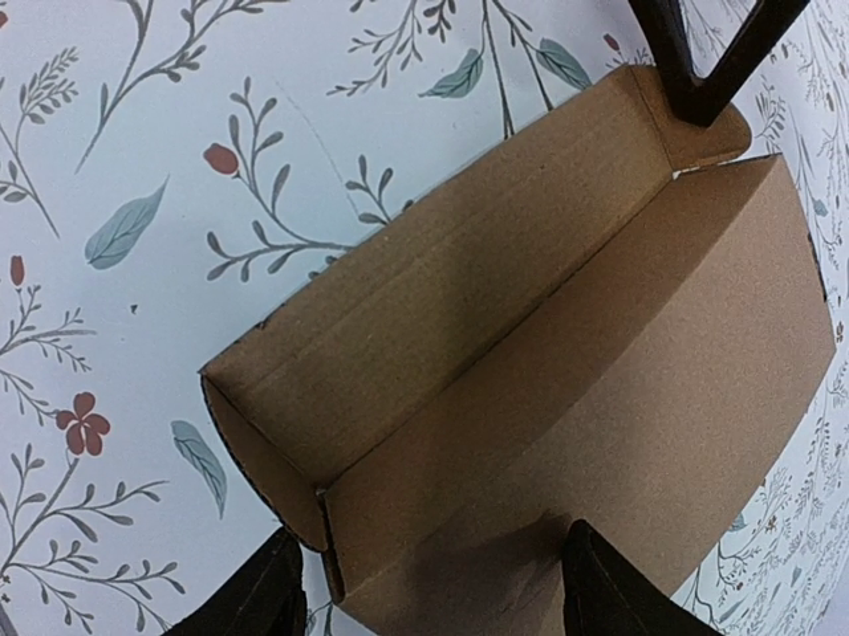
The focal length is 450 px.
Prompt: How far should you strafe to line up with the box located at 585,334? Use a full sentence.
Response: The lateral offset of the box located at 585,334 from the gripper fingertips is 1.5 inches right.

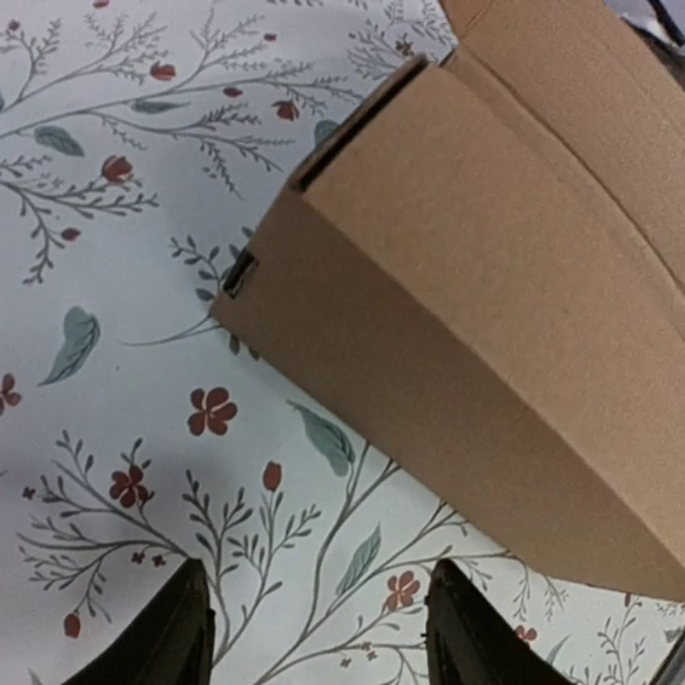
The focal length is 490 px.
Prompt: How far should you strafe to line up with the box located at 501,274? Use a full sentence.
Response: The lateral offset of the box located at 501,274 from the gripper fingertips is 1.3 inches right.

